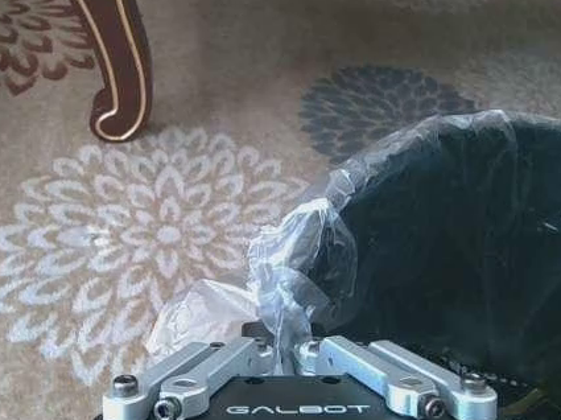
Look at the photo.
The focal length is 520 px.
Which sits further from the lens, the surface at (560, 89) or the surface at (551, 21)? The surface at (551, 21)
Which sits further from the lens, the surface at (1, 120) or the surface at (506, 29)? The surface at (506, 29)
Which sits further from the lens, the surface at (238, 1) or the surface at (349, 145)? The surface at (238, 1)
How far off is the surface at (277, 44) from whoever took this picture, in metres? Around 1.060 meters
